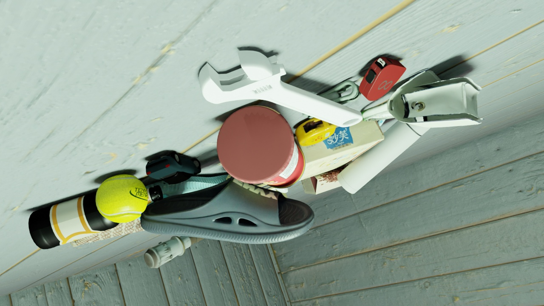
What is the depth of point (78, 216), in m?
0.547
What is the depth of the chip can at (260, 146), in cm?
52.6
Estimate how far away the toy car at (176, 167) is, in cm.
54.2
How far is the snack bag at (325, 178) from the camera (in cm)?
93.9
